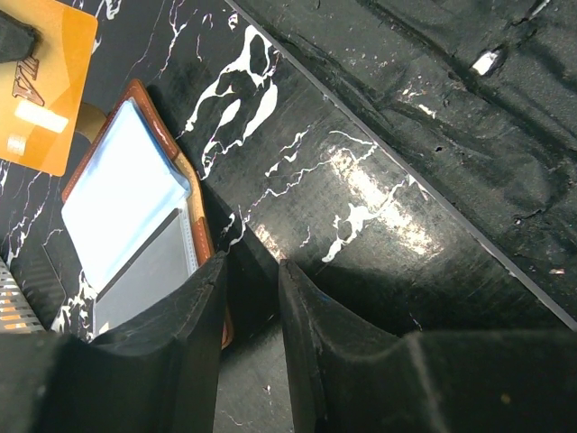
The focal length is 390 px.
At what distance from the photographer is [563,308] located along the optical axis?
114 mm

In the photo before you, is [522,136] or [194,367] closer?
[194,367]

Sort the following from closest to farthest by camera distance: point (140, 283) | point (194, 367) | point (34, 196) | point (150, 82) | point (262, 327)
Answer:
point (194, 367), point (262, 327), point (140, 283), point (150, 82), point (34, 196)

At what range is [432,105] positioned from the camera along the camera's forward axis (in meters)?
0.14

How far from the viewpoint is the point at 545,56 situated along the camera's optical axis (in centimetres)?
11.8

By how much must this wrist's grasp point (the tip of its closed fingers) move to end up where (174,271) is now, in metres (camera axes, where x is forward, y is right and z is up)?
(0.028, -0.038, -0.006)

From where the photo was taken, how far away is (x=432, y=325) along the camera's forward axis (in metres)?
0.13

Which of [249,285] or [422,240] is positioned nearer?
[422,240]

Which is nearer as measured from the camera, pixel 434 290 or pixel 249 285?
pixel 434 290

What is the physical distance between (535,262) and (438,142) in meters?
0.05

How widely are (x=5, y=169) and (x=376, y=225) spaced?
0.34 m

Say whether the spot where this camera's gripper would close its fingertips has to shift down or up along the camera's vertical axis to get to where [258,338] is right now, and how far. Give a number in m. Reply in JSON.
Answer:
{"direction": "down", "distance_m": 0.034}

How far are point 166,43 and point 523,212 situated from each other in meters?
0.18

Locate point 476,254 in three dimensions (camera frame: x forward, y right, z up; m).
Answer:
(0.124, 0.057, -0.012)

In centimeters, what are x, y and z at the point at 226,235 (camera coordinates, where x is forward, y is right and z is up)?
(17.9, -2.9, -0.9)

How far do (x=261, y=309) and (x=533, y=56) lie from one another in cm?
13.0

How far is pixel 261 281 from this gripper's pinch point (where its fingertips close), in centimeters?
2.2

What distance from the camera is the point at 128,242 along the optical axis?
0.20 metres

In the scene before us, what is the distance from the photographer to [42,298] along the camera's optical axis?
11.00 inches

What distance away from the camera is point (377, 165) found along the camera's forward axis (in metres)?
0.14

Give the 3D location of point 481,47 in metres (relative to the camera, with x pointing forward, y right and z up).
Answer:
(0.127, 0.060, 0.053)

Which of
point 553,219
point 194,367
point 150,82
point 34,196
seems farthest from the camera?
point 34,196

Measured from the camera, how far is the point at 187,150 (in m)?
0.20

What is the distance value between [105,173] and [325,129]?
134 millimetres

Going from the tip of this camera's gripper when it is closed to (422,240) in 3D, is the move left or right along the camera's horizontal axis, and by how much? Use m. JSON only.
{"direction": "right", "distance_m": 0.059}

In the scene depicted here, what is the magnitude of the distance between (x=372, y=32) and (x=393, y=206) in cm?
6.6

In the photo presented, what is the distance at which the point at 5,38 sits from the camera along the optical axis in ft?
0.56
